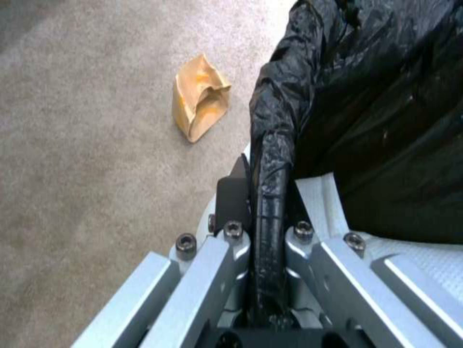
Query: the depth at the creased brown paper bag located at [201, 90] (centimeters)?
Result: 58.0 centimeters.
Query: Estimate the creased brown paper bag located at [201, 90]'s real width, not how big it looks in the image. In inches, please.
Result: Maybe 5.6 inches.
